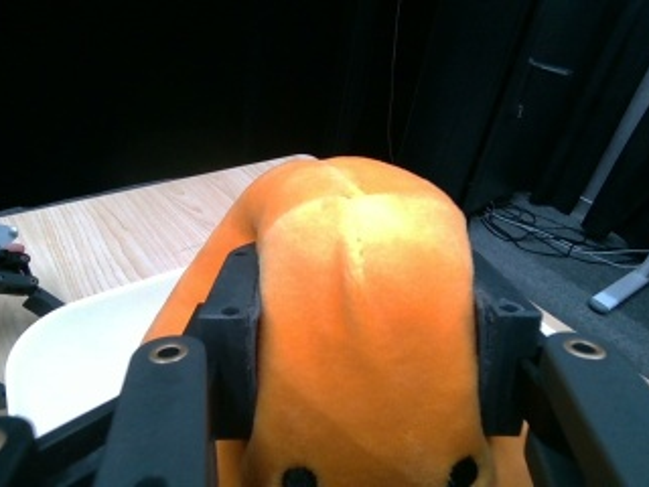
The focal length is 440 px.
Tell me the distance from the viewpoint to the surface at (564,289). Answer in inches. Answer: 61.5 in
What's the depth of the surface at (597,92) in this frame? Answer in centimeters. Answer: 175.8 cm
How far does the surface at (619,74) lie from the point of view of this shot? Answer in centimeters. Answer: 170.0 cm
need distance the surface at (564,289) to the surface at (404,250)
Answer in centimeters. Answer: 170.9 cm
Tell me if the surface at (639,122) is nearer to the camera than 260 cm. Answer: yes
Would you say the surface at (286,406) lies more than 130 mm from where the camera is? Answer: no
